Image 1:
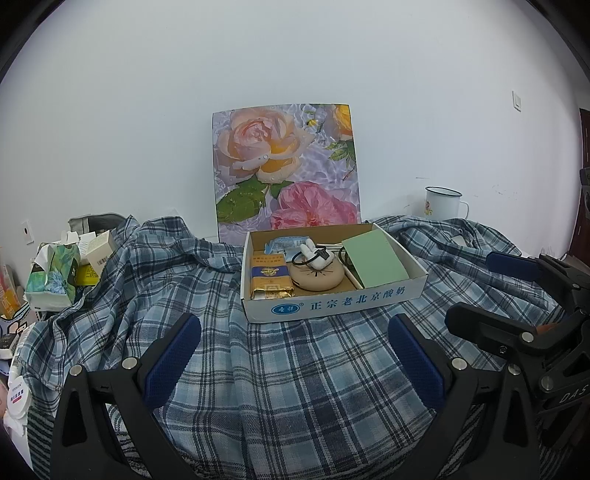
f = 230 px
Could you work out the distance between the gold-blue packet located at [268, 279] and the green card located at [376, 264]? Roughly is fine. 6 inches
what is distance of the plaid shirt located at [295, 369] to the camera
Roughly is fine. 8 inches
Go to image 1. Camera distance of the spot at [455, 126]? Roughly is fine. 20 inches
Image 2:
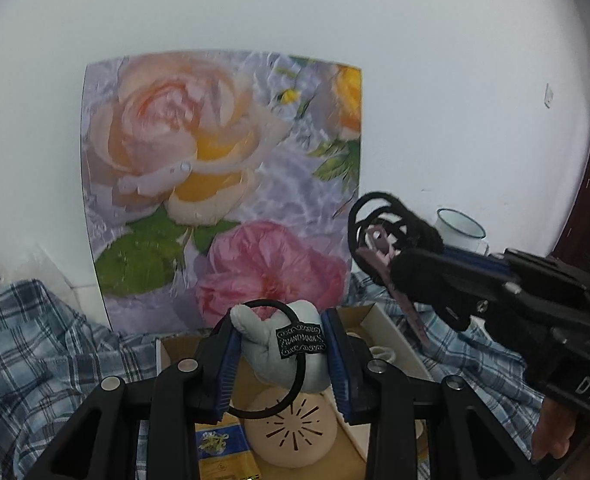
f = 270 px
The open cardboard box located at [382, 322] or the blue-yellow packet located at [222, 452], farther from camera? the open cardboard box
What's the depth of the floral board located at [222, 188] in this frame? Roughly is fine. 10 inches
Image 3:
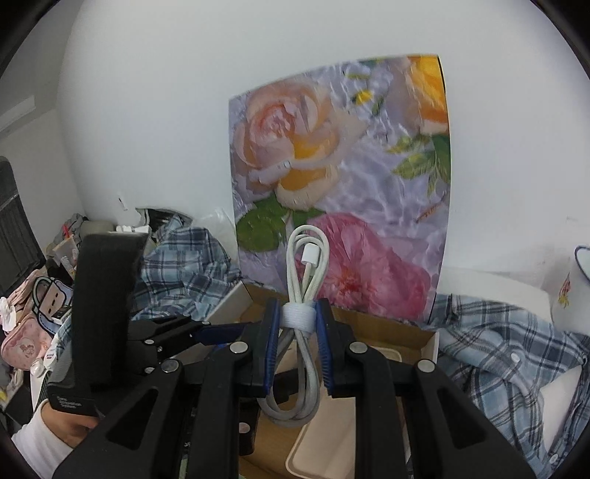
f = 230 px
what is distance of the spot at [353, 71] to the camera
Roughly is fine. 7 inches
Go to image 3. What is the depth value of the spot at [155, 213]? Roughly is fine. 21 inches
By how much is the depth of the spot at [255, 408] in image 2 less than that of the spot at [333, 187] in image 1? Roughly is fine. 10 inches
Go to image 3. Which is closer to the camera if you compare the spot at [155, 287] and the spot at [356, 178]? the spot at [356, 178]
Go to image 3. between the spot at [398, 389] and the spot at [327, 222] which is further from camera the spot at [327, 222]
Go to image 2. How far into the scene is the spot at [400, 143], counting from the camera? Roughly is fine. 16 inches
